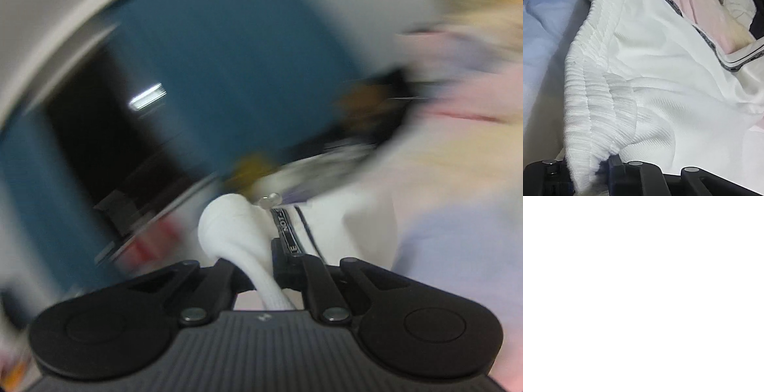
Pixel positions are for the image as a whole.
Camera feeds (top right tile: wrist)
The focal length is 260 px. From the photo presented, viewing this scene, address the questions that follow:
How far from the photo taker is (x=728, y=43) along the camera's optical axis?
0.674 meters

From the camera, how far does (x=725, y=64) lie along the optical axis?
0.559m

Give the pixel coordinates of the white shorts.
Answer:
(658, 64)

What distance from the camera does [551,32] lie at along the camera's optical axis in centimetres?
26.8

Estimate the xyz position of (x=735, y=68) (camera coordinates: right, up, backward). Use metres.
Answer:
(0.216, 0.067, -0.572)

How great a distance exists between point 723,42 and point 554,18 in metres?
0.493

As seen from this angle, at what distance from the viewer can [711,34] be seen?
616mm

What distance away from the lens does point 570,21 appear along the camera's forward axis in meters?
0.293

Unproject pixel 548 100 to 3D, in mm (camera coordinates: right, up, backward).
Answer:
(-83, -3, -218)

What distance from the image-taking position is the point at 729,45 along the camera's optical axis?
0.674 meters

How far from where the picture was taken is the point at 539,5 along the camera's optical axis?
0.960ft

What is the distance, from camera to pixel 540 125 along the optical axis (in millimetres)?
203
